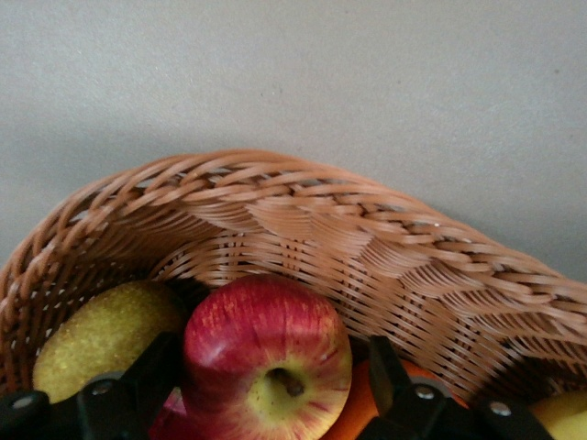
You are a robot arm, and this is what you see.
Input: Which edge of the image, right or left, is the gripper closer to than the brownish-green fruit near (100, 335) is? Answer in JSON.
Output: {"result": "right"}
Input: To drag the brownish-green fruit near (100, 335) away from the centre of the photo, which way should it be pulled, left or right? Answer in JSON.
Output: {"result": "left"}
